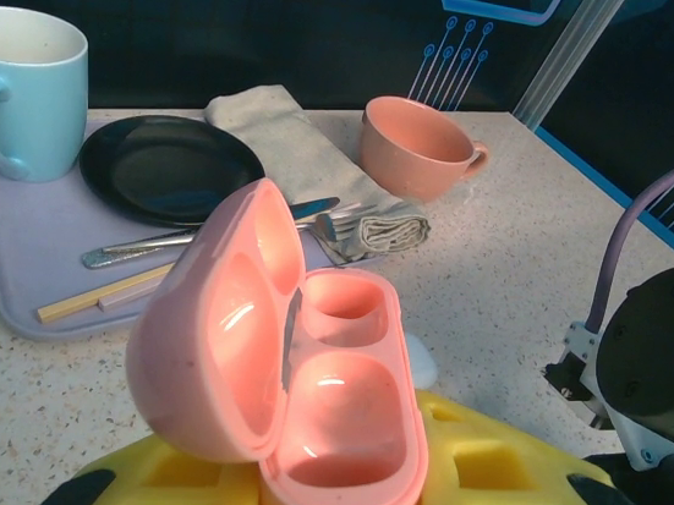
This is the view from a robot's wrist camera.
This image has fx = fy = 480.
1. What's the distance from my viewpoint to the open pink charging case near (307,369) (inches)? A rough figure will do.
Around 3 in.
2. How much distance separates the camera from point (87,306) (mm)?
Close to 302 mm.
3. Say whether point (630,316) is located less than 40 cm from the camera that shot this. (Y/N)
Y
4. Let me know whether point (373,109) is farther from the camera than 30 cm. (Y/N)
Y
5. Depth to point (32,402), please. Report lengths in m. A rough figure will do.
Close to 0.26 m.
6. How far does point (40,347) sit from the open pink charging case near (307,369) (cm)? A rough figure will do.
Somewhere around 27 cm.
